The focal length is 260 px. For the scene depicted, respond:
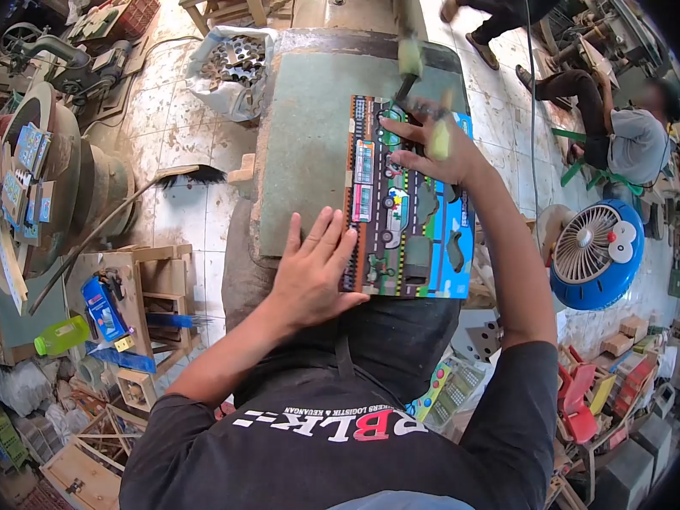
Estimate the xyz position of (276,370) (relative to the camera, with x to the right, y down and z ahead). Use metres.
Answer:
(-0.108, 0.202, 0.417)

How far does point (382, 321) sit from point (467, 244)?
0.667 ft

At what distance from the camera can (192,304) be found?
1.063 metres

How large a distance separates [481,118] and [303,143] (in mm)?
1157

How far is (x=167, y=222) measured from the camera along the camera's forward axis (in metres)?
1.022

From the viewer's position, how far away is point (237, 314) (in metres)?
0.470

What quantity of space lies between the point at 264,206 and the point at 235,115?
562 mm

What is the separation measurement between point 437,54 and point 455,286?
0.448 metres

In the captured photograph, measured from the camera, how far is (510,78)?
1031mm

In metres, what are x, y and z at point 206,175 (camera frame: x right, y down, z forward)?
(-0.582, -0.355, 1.012)

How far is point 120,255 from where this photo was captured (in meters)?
0.542

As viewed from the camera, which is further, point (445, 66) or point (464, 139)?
point (445, 66)

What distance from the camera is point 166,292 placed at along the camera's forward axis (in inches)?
34.89

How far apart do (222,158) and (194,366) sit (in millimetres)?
949

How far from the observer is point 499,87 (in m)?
1.041

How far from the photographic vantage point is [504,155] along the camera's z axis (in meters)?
1.067

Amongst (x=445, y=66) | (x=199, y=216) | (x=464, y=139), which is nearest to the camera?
(x=464, y=139)

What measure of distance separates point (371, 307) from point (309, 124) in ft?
1.099

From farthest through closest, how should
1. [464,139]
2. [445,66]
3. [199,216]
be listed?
[199,216] → [445,66] → [464,139]

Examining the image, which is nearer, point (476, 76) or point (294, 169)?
point (294, 169)

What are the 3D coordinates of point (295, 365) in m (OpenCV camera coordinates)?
(-0.075, 0.190, 0.418)

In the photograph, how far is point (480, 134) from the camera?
1064 millimetres

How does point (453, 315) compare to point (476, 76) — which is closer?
point (453, 315)
